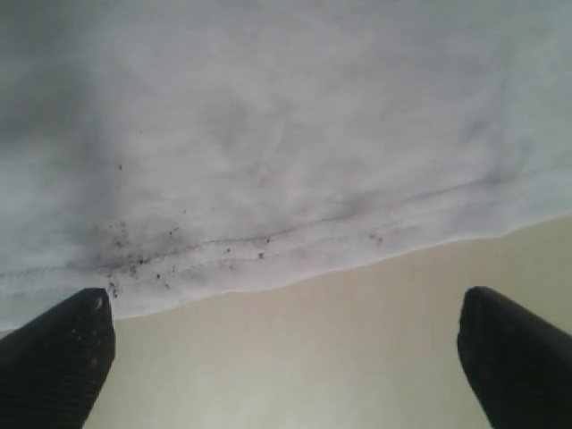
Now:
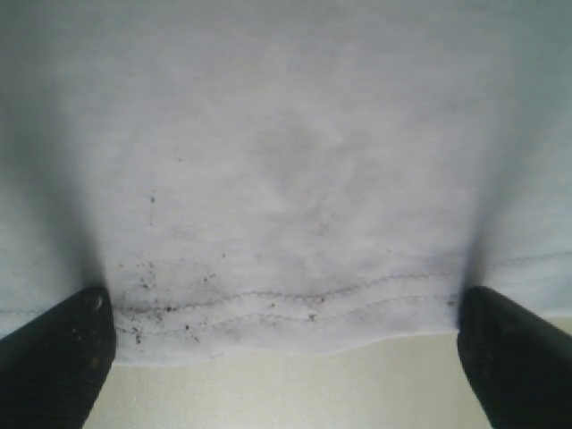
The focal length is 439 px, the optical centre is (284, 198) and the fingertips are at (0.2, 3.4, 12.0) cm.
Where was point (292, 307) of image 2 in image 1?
[244, 249]
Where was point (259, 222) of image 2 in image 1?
[211, 181]
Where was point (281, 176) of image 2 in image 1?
[225, 141]
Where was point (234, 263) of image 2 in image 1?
[193, 217]
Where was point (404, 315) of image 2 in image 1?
[337, 251]
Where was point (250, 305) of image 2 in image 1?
[209, 252]
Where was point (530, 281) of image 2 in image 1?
[432, 213]
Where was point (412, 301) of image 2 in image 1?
[342, 239]
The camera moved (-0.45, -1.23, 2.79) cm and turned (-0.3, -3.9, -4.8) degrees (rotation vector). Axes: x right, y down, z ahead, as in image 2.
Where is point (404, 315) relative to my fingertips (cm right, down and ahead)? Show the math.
Match in image 1: (337, 251)
Lens distortion: small
Without the rotation = (337, 251) rotated by (0.3, 3.9, 4.8) degrees = (363, 255)
Disparity in y = 255 − 315 = -60 px
Pixels from centre = 255 − 198 = 57 px
Depth = (focal length × move down − pixels from centre × move ahead) / disparity = (439 × (-1.23) − 57 × 2.79) / (-60) = (-539.97 − 159.03) / (-60) = -699 / (-60) = 11.7 cm
Right of the camera = (x − centre x) × depth / focal length = (404 − 284) × 11.7 / 439 = 3.2 cm
Down from the camera = (y − centre y) × depth / focal length = (315 − 198) × 11.7 / 439 = 3.1 cm
From the fingertips = (right, down, depth) − fingertips = (3.2, 3.1, 11.7) − (0.2, 3.4, 12.0) = (3.0, -0.3, -0.3) cm
Would closing now pinch that exact spot? maybe
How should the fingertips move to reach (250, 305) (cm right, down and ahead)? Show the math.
Match in image 1: (209, 252)
Lens distortion: small
Without the rotation = (209, 252) rotated by (0.3, 3.9, 4.8) degrees = (235, 244)
Disparity in y = 244 − 305 = -61 px
Pixels from centre = 244 − 198 = 46 px
Depth = (focal length × move down − pixels from centre × move ahead) / disparity = (439 × (-1.23) − 46 × 2.79) / (-61) = (-539.97 − 128.34) / (-61) = -668.31 / (-61) = 11.0 cm
Right of the camera = (x − centre x) × depth / focal length = (250 − 284) × 11.0 / 439 = -0.9 cm
Down from the camera = (y − centre y) × depth / focal length = (305 − 198) × 11.0 / 439 = 2.7 cm
From the fingertips = (right, down, depth) − fingertips = (-0.9, 2.7, 11.0) − (0.2, 3.4, 12.0) = (-1.1, -0.7, -1.0) cm
Would closing now pinch that exact spot? maybe
